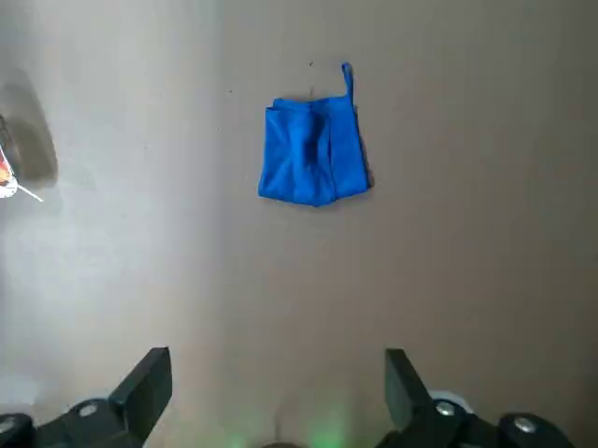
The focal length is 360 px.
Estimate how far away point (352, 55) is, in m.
0.511
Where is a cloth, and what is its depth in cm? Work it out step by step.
Pixel: (314, 163)
Opposite edges: (264, 144), (357, 131)
Size in pixels = √((357 − 264)² + (144 − 131)²) = 94 px
Real size ≈ 13.7 cm
Depth = focal length × real size ÷ size in pixels = 360 × 13.7 ÷ 94 = 52.5 cm
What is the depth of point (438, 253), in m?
0.582
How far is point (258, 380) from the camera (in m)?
0.641
